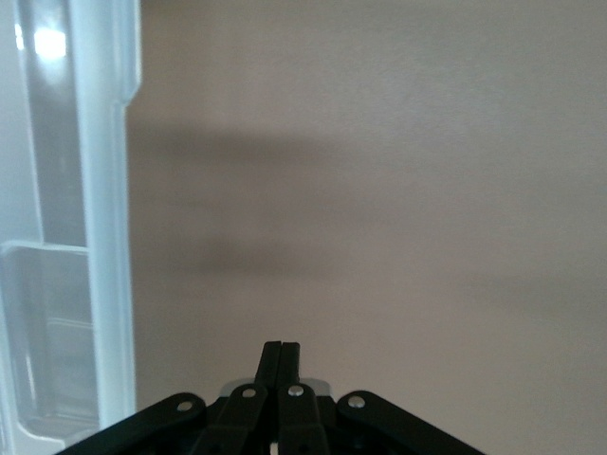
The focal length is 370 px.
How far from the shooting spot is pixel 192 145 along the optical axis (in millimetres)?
289

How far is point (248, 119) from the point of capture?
282 mm

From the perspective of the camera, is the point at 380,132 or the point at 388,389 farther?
the point at 388,389

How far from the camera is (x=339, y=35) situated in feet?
0.858

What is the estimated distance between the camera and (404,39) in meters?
0.260

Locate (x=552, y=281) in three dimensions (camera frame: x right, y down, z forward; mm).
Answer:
(205, 43, 303)

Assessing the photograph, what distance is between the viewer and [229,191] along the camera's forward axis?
29.8 cm

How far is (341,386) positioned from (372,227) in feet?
0.513

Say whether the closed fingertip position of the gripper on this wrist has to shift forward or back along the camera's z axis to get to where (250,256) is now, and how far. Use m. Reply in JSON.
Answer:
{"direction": "forward", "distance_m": 0.149}

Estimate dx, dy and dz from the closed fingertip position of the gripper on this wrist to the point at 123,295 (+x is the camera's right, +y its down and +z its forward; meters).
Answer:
(-0.092, -0.022, 0.043)

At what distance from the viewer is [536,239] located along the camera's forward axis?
0.294m

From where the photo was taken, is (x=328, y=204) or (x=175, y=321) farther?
(x=175, y=321)

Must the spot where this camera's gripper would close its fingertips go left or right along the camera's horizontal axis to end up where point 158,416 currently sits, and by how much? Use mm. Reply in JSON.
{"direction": "left", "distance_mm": 31}

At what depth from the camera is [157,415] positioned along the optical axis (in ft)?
0.342

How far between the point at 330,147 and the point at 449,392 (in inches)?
9.84

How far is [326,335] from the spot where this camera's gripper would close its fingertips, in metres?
0.172

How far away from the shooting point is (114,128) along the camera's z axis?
0.175 meters

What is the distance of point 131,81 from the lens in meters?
0.274

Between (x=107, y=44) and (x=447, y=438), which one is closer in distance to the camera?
(x=447, y=438)

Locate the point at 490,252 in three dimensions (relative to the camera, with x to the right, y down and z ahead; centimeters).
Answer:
(15.1, 1.9, 29.9)

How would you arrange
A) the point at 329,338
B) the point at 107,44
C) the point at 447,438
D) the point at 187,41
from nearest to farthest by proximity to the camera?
the point at 447,438
the point at 107,44
the point at 187,41
the point at 329,338

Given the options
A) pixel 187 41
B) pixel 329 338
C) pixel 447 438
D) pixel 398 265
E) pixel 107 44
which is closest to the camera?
pixel 447 438

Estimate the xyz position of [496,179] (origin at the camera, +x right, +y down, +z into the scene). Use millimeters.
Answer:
(148, -38, 283)

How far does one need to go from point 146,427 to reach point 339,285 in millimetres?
228

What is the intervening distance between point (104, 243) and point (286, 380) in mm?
126

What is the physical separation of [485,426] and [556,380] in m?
0.077

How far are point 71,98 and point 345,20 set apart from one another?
0.660ft
